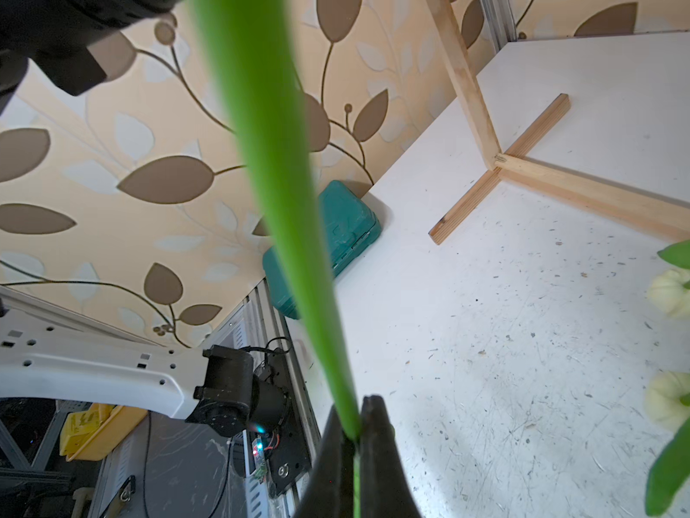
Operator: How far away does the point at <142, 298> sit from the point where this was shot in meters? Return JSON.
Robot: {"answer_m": 0.635}
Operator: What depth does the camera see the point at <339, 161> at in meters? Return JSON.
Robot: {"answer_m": 0.641}
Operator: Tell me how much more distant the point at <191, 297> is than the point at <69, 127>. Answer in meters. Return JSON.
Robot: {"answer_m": 0.220}
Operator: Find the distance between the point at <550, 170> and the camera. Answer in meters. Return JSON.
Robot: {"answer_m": 0.336}
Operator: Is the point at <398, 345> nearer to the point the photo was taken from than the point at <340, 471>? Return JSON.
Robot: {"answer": false}
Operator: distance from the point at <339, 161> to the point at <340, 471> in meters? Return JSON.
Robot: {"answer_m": 0.622}
